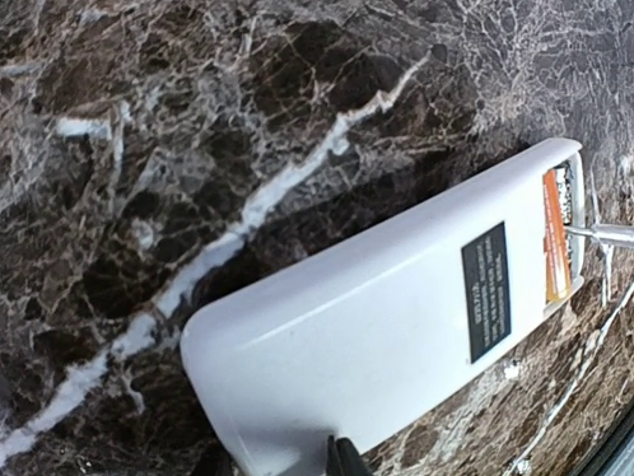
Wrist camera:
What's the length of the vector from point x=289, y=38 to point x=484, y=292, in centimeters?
about 7.8 cm
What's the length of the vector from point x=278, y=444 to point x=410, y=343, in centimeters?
about 3.7 cm
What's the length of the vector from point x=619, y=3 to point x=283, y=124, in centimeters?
about 19.1 cm
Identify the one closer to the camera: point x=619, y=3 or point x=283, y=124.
point x=283, y=124
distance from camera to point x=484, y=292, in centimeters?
about 10.6 cm
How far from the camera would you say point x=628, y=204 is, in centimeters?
about 17.7 cm
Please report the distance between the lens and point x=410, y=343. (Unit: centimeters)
about 9.7 cm
